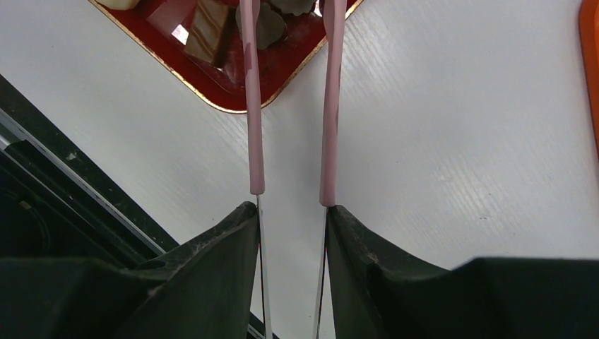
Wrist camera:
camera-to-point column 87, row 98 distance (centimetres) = 19.9
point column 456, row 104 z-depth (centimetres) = 19.3
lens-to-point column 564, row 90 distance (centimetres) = 18.8
